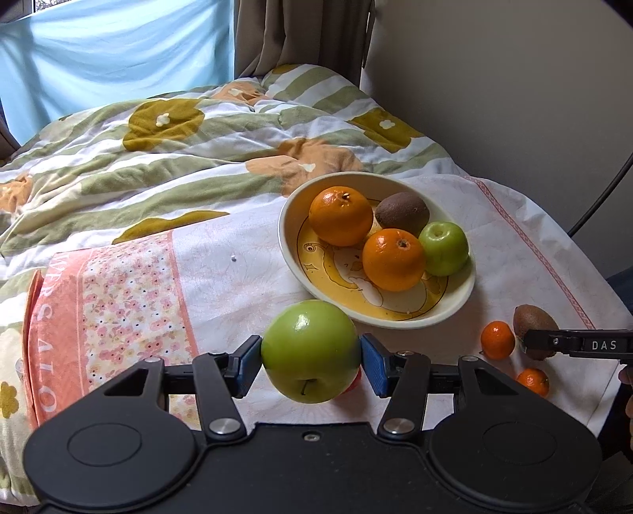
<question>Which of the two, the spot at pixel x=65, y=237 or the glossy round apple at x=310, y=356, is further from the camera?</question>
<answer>The spot at pixel x=65, y=237</answer>
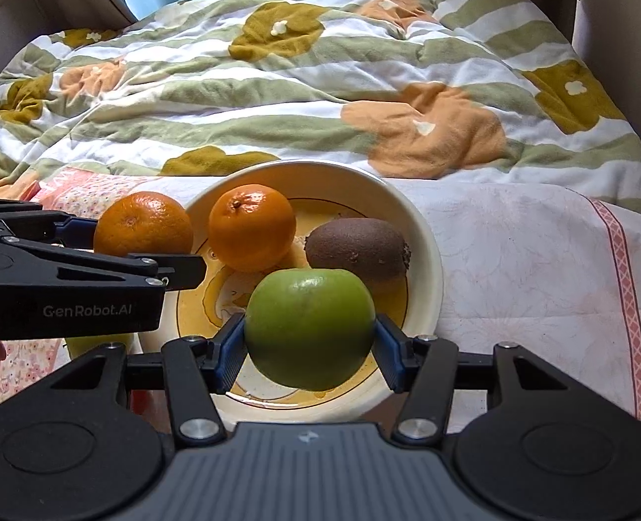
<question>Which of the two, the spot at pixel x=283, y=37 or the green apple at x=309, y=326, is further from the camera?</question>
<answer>The spot at pixel x=283, y=37</answer>
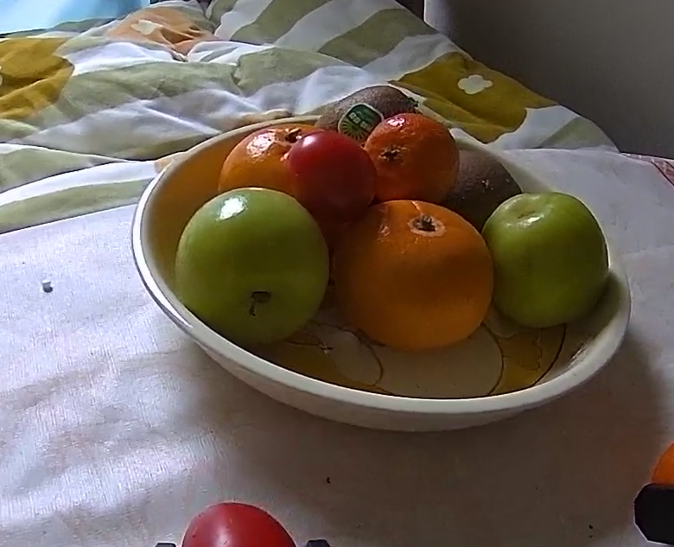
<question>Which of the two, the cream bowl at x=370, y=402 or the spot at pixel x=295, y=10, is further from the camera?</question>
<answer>The spot at pixel x=295, y=10</answer>
